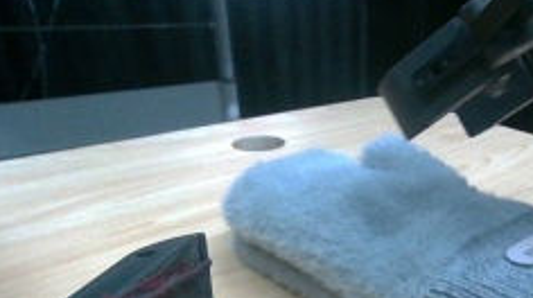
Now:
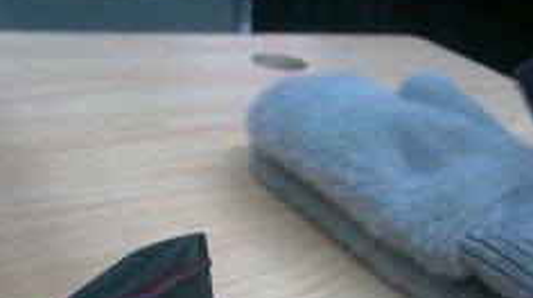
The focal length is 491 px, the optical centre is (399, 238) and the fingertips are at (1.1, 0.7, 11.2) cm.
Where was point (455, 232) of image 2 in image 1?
[420, 289]
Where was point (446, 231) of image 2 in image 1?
[411, 289]
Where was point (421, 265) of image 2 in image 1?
out of view
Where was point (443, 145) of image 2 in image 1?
[402, 206]
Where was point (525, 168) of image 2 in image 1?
[481, 215]
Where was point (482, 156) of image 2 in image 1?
[438, 211]
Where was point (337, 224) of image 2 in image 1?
[318, 295]
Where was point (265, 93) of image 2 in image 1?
[237, 182]
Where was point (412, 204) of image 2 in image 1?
[378, 267]
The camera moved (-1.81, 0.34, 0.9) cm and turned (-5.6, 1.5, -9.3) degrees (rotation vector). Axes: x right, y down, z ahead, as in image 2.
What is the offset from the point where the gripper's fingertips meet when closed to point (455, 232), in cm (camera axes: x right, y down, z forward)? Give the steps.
In image 1: (420, 289)
Lens distortion: small
Corrected for the turn = (420, 289) rotated by (5.6, -1.5, 9.3) degrees = (403, 243)
Shift in x = 403 - 455 = -52 px
Pixels from centre = 403 - 399 = 4 px
Depth = (focal length * move right - pixels from centre * move ahead) / shift = (491 * (-1.81) - 4 * 0.9) / (-52) = (-888.71 - 3.6) / (-52) = -892.31 / (-52) = 17.2 cm
Right of the camera = (x - centre x) * depth / focal length = (455 - 399) * 17.2 / 491 = 2.0 cm
Down from the camera = (y - centre y) * depth / focal length = (232 - 238) * 17.2 / 491 = -0.2 cm
From the fingertips = (right, down, depth) - fingertips = (2.0, -0.2, 17.2) - (1.1, 0.7, 11.2) = (0.9, -0.9, 6.0) cm
Between the fingers? no
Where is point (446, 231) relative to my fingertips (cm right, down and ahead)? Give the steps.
In image 1: (411, 289)
Lens distortion: small
Corrected for the turn = (411, 289) rotated by (5.6, -1.5, 9.3) degrees = (394, 241)
Shift in x = 394 - 446 = -52 px
Pixels from centre = 394 - 399 = -5 px
Depth = (focal length * move right - pixels from centre * move ahead) / shift = (491 * (-1.81) - (-5) * 0.9) / (-52) = (-888.71 - (-4.5)) / (-52) = -884.21 / (-52) = 17.0 cm
Right of the camera = (x - centre x) * depth / focal length = (446 - 399) * 17.0 / 491 = 1.6 cm
Down from the camera = (y - centre y) * depth / focal length = (231 - 238) * 17.0 / 491 = -0.2 cm
From the fingertips = (right, down, depth) - fingertips = (1.6, -0.2, 17.0) - (1.1, 0.7, 11.2) = (0.5, -0.9, 5.8) cm
Between the fingers? no
